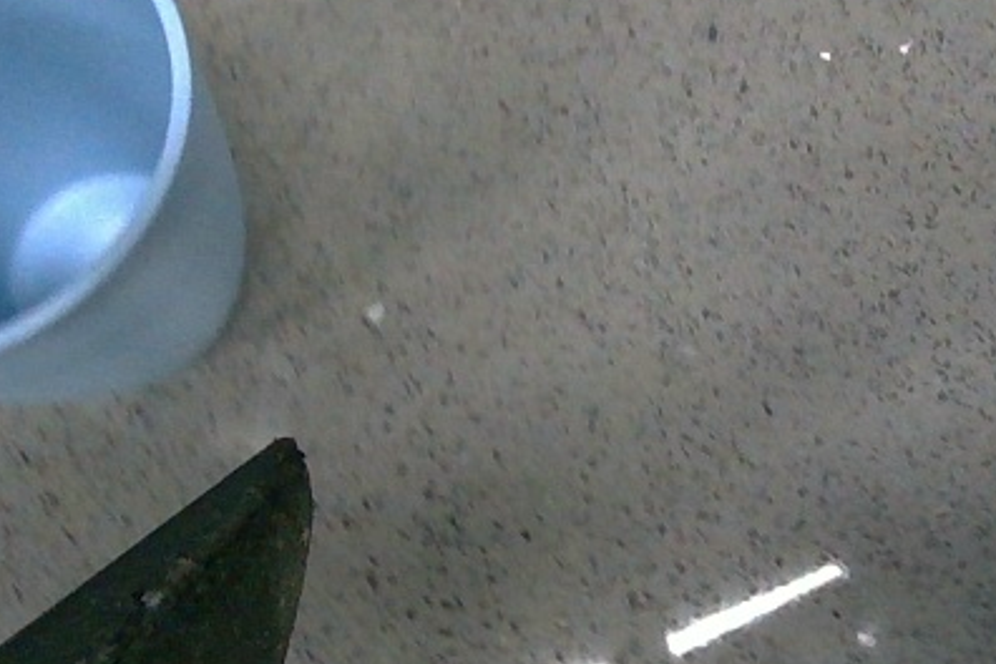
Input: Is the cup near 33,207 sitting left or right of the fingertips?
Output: left
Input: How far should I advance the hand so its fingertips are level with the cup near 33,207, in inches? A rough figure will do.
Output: 5 inches
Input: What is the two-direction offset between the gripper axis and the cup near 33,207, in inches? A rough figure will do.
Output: left 6 inches, down 1 inch
